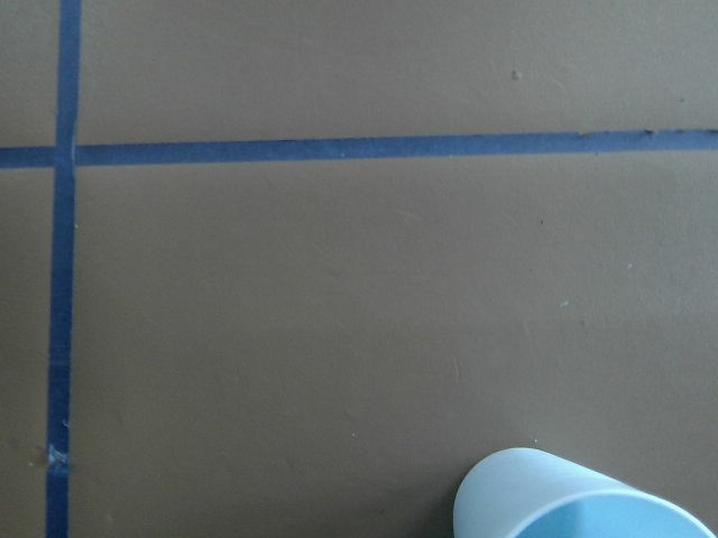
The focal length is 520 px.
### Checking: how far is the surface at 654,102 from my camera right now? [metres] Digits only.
0.239

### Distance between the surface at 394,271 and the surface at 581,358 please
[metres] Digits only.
0.091

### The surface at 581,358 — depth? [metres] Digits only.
0.229

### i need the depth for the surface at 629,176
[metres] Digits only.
0.236

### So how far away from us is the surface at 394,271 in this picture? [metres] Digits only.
0.233

